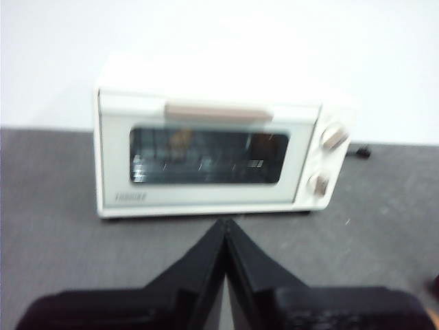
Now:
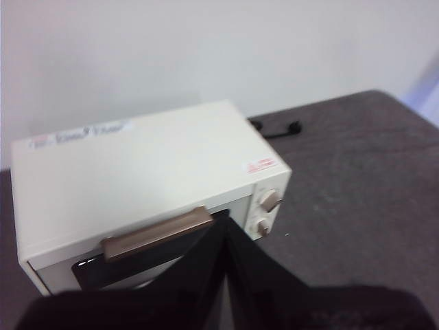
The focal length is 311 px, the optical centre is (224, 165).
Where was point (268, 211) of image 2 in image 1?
[331, 152]
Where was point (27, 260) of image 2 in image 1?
[99, 90]
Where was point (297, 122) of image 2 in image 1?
[366, 149]
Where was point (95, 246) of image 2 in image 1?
[156, 110]
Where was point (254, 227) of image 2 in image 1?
[312, 182]
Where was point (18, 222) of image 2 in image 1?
[101, 76]
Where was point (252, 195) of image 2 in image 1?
[316, 123]
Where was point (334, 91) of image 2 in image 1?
[409, 136]
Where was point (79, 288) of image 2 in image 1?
[127, 172]
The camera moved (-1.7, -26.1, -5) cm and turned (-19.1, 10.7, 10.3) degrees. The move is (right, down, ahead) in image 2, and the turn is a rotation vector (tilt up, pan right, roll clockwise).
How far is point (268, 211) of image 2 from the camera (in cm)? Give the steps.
Same point in image 1: (331, 152)
Lens distortion: small
Corrected for the turn = (331, 152) rotated by (19.1, -10.7, -10.3) degrees = (261, 31)
Shift in y = 31 - 211 = -180 px
Pixels from centre = 31 - 165 = -134 px
Depth = (focal length × move down - pixels from centre × move ahead) / shift = (311 × (-26.1) - (-134) × (-5)) / (-180) = (-8117.1 - 670) / (-180) = -8787.1 / (-180) = 48.8 cm
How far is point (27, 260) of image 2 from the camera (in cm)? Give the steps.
Same point in image 1: (99, 90)
Lens distortion: small
Corrected for the turn = (99, 90) rotated by (19.1, -10.7, -10.3) degrees = (-27, -13)
Shift in y = -13 - 260 = -273 px
Pixels from centre = -13 - 165 = -178 px
Depth = (focal length × move down - pixels from centre × move ahead) / shift = (311 × (-26.1) - (-178) × (-5)) / (-273) = (-8117.1 - 890) / (-273) = -9007.1 / (-273) = 33.0 cm
